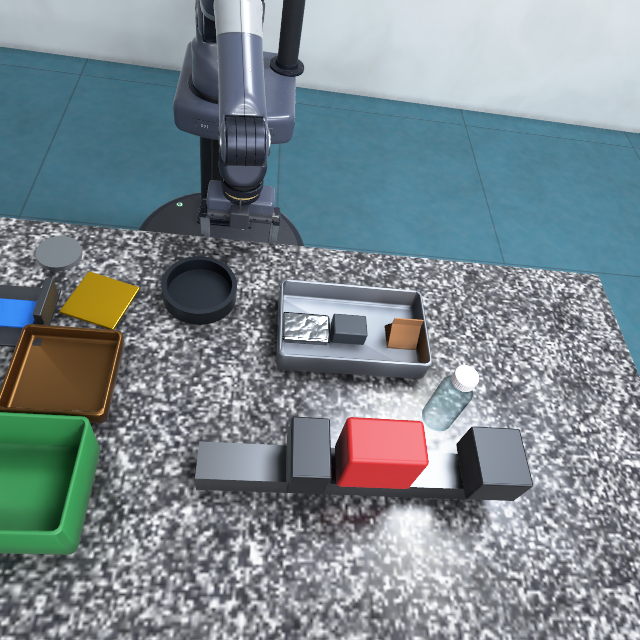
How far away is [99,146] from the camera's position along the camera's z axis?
2449mm

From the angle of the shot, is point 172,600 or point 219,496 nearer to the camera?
point 172,600

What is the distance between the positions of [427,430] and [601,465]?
10.84 inches

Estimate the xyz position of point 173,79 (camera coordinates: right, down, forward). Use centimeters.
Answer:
(-75.0, -123.2, 283.0)

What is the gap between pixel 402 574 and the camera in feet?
2.327

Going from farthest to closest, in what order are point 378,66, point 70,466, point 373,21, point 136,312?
1. point 378,66
2. point 373,21
3. point 136,312
4. point 70,466

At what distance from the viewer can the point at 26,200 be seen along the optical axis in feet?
7.212

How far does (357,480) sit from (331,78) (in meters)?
2.680

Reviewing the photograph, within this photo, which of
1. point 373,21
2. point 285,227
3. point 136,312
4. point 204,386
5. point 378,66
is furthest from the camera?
point 378,66

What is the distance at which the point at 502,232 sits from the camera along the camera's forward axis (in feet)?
8.311

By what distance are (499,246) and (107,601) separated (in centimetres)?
221.2

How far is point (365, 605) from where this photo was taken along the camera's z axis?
0.681 metres

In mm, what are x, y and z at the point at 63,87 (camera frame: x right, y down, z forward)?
(-1231, -1116, 2652)

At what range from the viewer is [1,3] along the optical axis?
2.600m

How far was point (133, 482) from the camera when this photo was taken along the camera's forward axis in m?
0.724

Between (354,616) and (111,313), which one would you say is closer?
(354,616)

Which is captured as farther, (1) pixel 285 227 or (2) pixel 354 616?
(1) pixel 285 227

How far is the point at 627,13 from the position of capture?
2.683 metres

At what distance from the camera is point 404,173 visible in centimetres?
267.4

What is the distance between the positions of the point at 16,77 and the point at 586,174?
9.492 ft

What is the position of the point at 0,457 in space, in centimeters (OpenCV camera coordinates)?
(-41.2, 17.7, 71.2)

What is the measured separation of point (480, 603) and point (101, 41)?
298.7 cm

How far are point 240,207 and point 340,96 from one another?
2.318 meters
